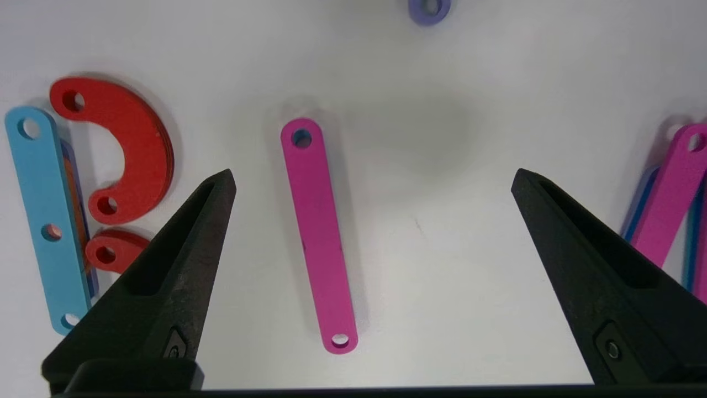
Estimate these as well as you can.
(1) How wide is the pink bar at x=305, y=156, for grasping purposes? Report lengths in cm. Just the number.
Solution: 2
